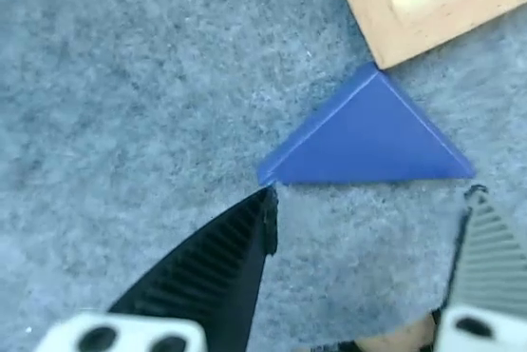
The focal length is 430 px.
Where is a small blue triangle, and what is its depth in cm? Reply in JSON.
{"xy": [367, 135], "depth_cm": 11.5}
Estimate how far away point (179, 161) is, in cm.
12.9
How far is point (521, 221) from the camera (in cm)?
14.1
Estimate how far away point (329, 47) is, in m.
0.114
